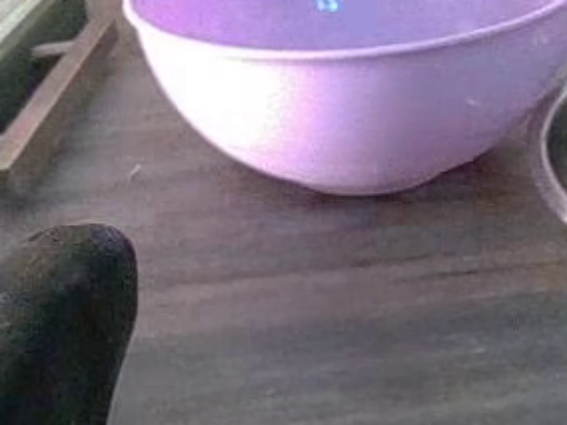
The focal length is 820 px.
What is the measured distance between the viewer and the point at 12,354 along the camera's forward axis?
0.224ft

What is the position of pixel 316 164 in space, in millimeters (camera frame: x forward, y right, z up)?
(215, 9, 13)

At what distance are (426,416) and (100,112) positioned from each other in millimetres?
198

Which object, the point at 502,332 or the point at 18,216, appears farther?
the point at 18,216

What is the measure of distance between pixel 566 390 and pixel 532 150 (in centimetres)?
6.4

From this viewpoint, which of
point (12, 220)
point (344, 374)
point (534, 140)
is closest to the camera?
point (344, 374)

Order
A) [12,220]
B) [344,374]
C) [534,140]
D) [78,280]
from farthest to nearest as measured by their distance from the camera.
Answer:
[12,220] → [534,140] → [344,374] → [78,280]

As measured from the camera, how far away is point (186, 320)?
8.18 inches

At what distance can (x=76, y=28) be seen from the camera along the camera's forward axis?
409 mm

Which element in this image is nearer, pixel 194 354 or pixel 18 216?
pixel 194 354

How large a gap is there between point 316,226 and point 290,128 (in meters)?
0.041

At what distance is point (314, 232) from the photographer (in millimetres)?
233

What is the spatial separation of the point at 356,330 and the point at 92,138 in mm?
148

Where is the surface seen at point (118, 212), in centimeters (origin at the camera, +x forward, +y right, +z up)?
(25.6, -5.1, 0.0)

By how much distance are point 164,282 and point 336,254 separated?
4.8 centimetres

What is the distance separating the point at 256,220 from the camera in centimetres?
24.2

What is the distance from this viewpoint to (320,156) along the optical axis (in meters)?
0.211

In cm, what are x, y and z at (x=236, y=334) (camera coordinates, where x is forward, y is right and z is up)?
(20.1, -1.1, -3.0)

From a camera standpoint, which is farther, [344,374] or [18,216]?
[18,216]

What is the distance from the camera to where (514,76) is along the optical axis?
200 millimetres

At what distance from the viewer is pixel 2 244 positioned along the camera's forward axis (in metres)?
0.249

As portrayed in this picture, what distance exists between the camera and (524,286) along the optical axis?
20.2cm
